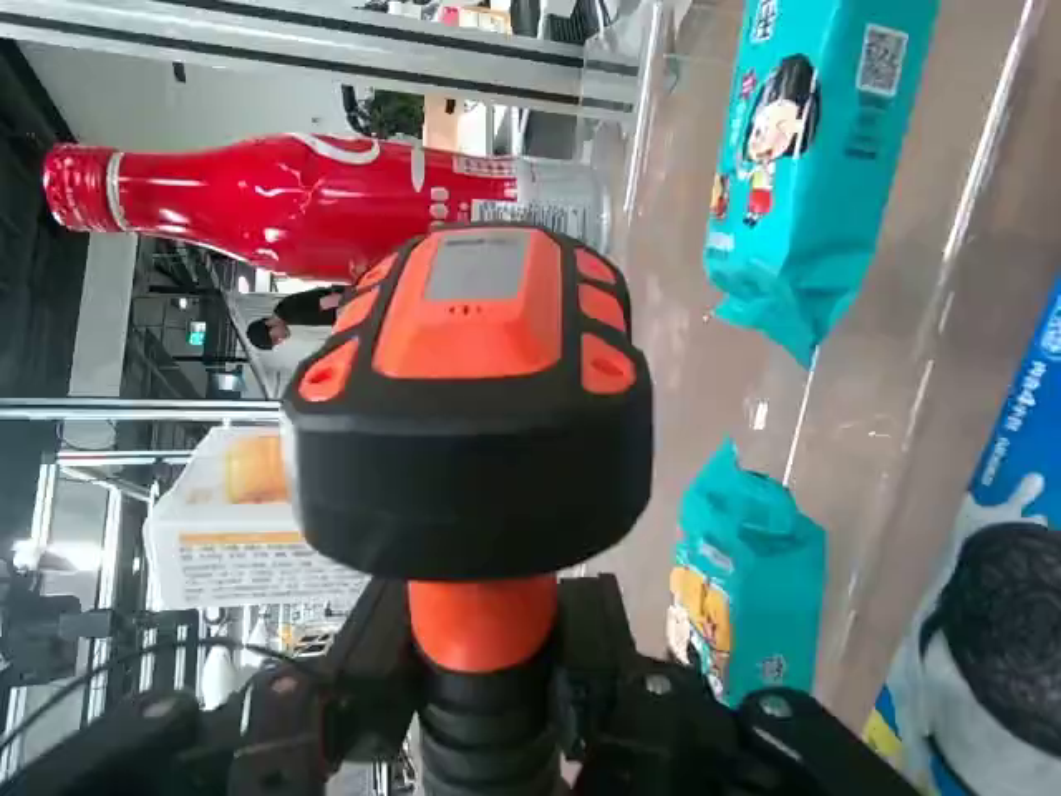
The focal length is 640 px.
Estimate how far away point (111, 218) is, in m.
0.211
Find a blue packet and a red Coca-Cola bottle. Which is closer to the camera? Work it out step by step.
Blue packet: pixel (826, 75), depth ~ 16.3 cm
Red Coca-Cola bottle: pixel (300, 206), depth ~ 21.4 cm
Depths: 16.3 < 21.4
Closer to the camera: blue packet
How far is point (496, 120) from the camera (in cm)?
117.9
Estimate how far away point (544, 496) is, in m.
0.081
